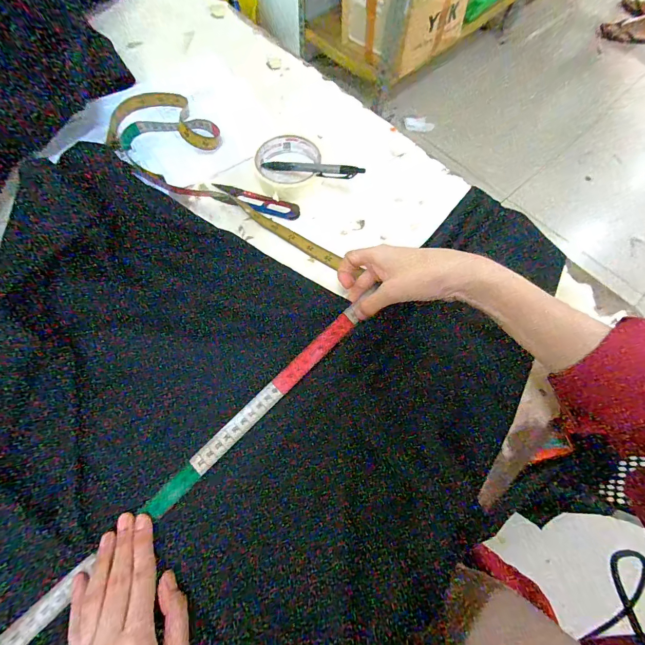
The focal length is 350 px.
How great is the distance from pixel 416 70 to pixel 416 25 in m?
0.146

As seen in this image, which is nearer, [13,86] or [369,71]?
[13,86]

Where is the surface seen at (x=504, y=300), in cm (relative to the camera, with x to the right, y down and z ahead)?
(15.0, -1.8, 28.5)

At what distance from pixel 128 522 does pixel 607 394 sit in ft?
1.393

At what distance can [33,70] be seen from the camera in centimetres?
43.1

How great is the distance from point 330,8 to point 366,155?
4.366 feet

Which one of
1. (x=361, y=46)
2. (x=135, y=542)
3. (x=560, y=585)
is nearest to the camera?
(x=135, y=542)

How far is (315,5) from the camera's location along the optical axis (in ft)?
4.369

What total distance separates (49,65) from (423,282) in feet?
1.784

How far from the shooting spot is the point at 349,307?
0.356 m

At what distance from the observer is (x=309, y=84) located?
1.650ft

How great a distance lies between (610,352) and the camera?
30.4cm

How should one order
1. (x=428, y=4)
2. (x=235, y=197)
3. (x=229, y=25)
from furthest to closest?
1. (x=428, y=4)
2. (x=229, y=25)
3. (x=235, y=197)

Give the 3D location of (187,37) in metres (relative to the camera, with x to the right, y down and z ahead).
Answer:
(-0.215, -0.453, 0.549)

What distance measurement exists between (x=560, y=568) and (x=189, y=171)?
1197mm

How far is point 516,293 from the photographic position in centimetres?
27.9

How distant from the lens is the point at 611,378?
30.0 cm

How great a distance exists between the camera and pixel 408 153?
463 millimetres

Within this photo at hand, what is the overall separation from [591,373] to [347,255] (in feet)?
0.818

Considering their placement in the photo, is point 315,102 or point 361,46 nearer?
point 315,102

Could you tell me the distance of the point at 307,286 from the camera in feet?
1.219

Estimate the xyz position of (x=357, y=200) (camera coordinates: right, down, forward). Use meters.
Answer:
(0.044, -0.152, 0.431)

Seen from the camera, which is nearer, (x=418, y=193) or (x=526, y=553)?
(x=418, y=193)
